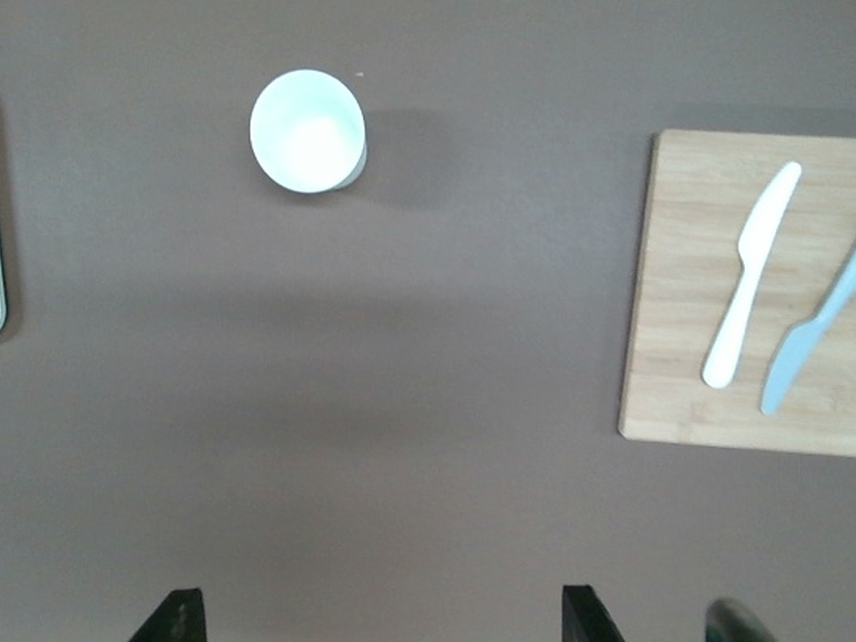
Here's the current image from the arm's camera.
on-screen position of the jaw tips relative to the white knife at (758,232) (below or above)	below
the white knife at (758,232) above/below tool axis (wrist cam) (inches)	up: 5.2
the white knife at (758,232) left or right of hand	right
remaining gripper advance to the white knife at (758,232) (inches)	11.8
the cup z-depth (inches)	18.2
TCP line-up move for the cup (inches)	left: 3.0, up: 8.5
